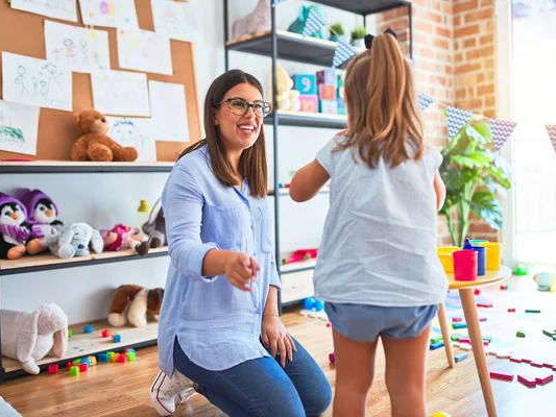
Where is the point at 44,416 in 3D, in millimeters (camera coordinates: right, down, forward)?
(-740, 660, 2019)

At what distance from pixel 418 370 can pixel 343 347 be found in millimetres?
165

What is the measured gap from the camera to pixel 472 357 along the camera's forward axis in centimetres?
250

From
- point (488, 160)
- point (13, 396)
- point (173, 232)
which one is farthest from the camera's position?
point (488, 160)

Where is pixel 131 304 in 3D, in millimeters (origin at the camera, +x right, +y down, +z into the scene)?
(-691, 456, 3009)

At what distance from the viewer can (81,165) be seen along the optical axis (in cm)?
262

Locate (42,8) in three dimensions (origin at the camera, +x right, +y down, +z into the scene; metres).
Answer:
(-1.06, -0.89, 2.85)

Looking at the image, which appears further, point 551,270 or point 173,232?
point 551,270

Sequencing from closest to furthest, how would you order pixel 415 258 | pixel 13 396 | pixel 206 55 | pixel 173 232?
pixel 415 258, pixel 173 232, pixel 13 396, pixel 206 55

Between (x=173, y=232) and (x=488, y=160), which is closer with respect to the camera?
(x=173, y=232)

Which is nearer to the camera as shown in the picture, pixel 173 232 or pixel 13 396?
pixel 173 232

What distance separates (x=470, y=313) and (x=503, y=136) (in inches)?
83.6

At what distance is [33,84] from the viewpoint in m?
2.81

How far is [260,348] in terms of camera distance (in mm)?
1697

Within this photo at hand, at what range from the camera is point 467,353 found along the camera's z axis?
252cm

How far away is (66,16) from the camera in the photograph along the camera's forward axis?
2.94m

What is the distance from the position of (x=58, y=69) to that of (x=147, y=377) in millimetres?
1458

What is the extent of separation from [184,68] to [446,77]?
2313 mm

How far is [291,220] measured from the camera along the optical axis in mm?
3945

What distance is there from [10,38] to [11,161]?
0.66 m

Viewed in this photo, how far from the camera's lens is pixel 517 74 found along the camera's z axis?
4.60 m

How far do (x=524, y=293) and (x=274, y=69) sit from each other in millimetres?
1988

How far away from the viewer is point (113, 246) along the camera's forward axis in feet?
9.36
